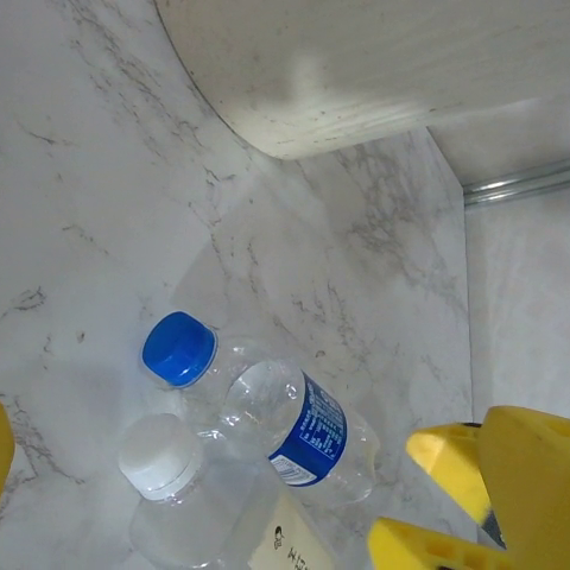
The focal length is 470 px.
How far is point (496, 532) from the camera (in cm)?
26.1
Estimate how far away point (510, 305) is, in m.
0.715
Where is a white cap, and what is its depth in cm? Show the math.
Position in the image: (160, 451)
Edge pixels: (130, 426), (187, 483)
Size in the image = sqrt((187 - 130)**2 + (483 - 426)**2) = 81 px
True size ~ 3.3 cm
Depth = focal length * true size / size in the image = 470 * 3.3 / 81 = 19.1 cm
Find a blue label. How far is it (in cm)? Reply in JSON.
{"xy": [314, 445], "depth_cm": 22.8}
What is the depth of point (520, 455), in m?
0.084
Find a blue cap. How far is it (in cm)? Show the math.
Position in the image: (178, 347)
Edge pixels: (160, 376), (198, 321)
Size in the image = sqrt((198 - 160)**2 + (376 - 321)**2) = 67 px
True size ~ 2.9 cm
Depth = focal length * true size / size in the image = 470 * 2.9 / 67 = 20.3 cm
